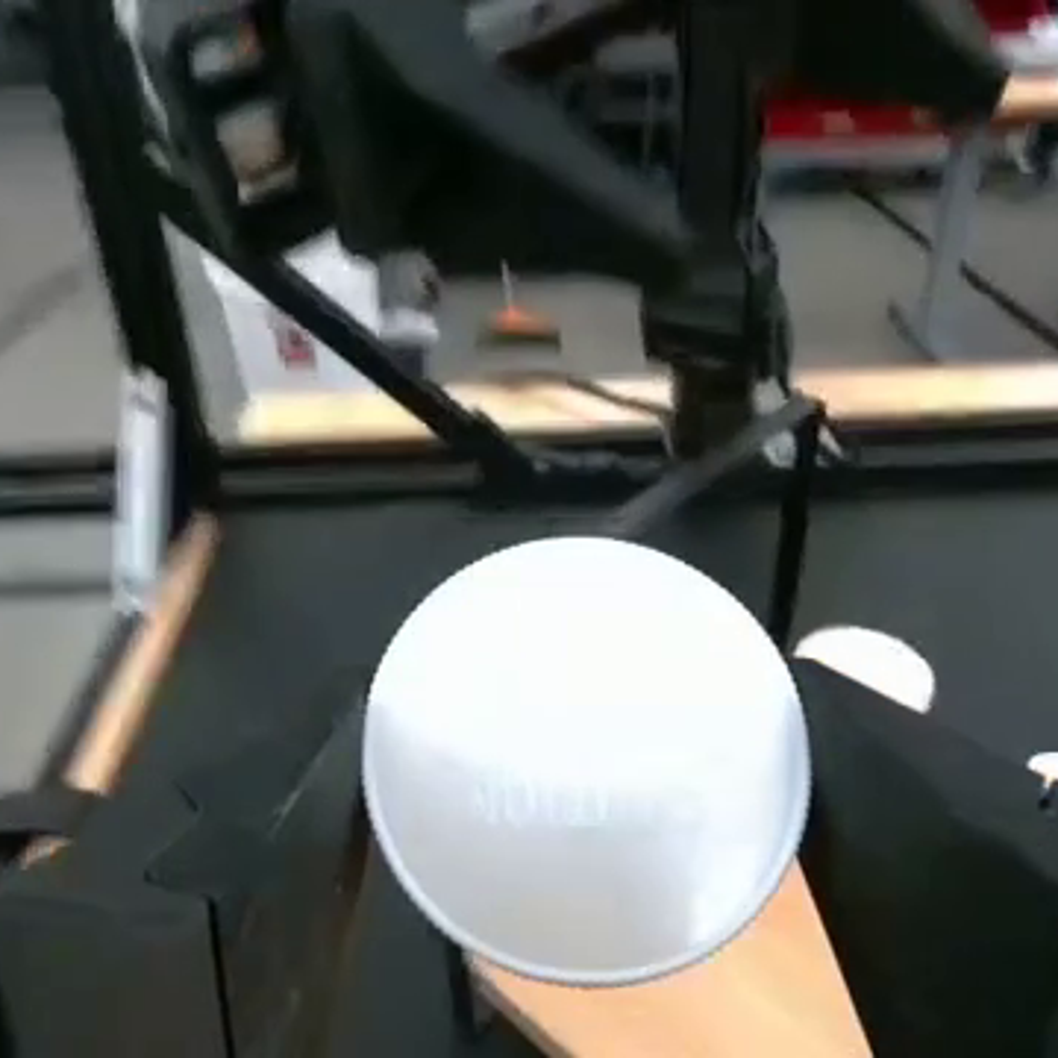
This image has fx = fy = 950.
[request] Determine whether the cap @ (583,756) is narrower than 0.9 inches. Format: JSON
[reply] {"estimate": false}
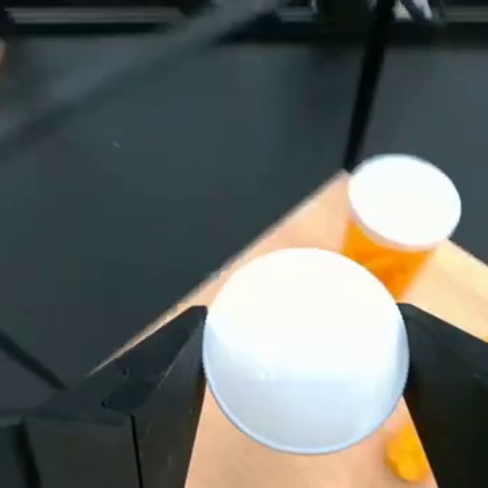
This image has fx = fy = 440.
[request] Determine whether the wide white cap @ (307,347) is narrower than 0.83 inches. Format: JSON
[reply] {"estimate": false}
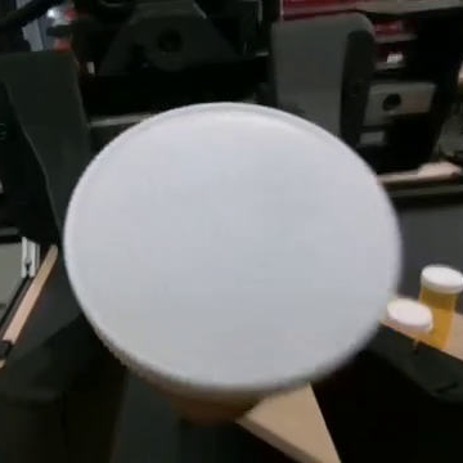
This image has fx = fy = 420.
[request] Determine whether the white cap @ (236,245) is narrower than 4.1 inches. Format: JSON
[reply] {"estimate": true}
